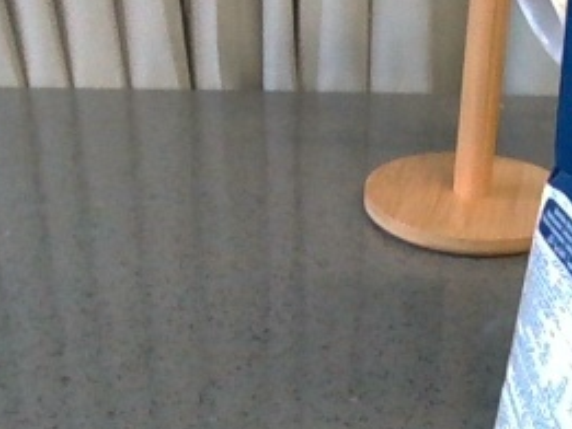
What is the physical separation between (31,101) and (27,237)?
0.886ft

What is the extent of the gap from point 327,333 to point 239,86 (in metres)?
0.41

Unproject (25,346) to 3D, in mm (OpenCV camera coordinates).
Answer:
(-118, 61, 399)

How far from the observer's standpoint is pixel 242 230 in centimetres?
51.0

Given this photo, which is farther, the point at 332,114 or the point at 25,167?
the point at 332,114

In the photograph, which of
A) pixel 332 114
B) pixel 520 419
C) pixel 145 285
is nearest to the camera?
pixel 520 419

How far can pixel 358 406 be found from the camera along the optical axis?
35.5 cm

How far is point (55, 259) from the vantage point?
48.0cm

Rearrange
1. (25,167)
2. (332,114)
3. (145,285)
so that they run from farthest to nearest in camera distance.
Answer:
(332,114) > (25,167) > (145,285)

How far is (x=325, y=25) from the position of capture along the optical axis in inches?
28.44

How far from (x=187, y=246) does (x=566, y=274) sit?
273 mm

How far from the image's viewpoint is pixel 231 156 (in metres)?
0.62

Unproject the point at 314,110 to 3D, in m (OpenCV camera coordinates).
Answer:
(0.024, -0.084, 0.723)

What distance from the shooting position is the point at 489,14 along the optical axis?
46.8 cm

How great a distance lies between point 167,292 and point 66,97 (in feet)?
1.19

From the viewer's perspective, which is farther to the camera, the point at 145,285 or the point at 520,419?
the point at 145,285

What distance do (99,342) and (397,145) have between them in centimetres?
31.5

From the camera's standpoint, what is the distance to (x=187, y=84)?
2.519ft

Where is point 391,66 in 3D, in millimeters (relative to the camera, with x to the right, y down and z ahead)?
(89, -123, 740)

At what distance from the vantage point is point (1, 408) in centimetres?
35.7

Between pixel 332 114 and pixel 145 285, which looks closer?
pixel 145 285

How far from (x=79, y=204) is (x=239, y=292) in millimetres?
152

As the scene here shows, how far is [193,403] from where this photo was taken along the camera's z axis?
0.36 meters
